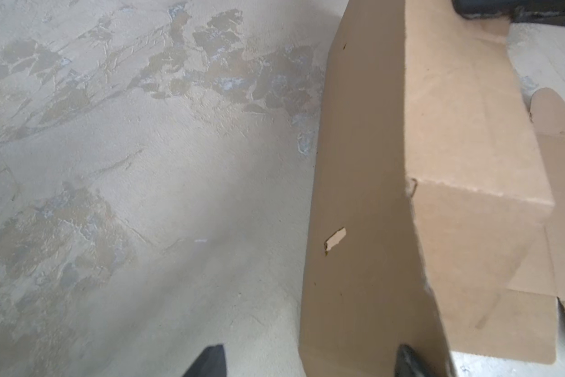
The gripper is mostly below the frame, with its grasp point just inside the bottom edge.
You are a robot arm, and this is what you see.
- Give the up/down error between the gripper's forward axis and the plain brown cardboard box at pixel [434, 204], measured in the wrist camera view. Answer in centimeters. A rough figure will do.
- 4 centimetres up
- How far forward of the tool tip is the plain brown cardboard box at pixel [434, 204], along the tool axis, in centimeters? A rough figure will do.
- 3 centimetres
- Find the left/right offset of the plain brown cardboard box at pixel [434, 204] relative to the tips of the gripper. Answer in centimeters. A rough figure will do.
- 4 centimetres to the right
